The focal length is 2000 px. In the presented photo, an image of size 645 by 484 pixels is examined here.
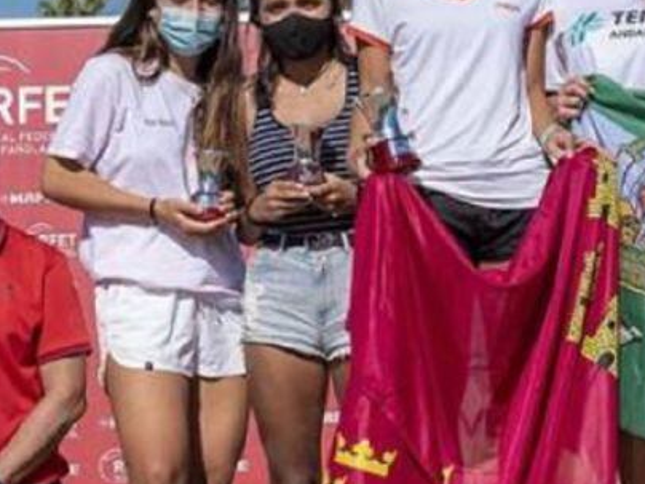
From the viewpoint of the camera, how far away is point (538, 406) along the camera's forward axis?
5.26 metres

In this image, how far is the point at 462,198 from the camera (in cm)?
530

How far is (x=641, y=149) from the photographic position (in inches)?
219

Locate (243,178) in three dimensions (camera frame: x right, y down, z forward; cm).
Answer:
(-21, -17, 527)

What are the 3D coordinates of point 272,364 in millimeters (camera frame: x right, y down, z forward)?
(-133, 324, 5278)

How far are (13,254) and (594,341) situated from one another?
5.10 ft

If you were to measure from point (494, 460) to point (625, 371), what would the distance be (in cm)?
48

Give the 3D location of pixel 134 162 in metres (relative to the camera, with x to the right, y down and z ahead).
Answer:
(-0.50, -0.21, 5.36)

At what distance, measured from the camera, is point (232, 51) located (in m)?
5.44

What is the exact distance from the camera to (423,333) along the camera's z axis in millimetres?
5219

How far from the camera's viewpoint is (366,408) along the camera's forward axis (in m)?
5.17

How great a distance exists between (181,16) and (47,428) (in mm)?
1145

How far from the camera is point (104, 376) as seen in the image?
17.7 ft

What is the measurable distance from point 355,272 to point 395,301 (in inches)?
5.2

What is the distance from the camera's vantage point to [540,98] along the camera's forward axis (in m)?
5.30

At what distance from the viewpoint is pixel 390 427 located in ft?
17.0

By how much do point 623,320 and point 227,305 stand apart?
1.11m

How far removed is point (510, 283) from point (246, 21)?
2002mm
